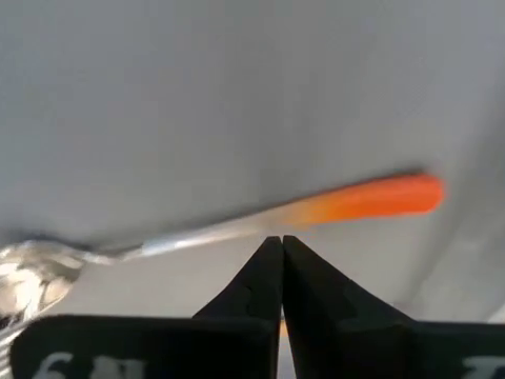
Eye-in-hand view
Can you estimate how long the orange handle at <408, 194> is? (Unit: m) approx. 0.054 metres
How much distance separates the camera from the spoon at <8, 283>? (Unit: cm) approx. 12.6 centimetres
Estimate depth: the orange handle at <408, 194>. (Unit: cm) approx. 11.7 centimetres
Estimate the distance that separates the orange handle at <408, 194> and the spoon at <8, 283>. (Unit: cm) approx. 14.8 centimetres
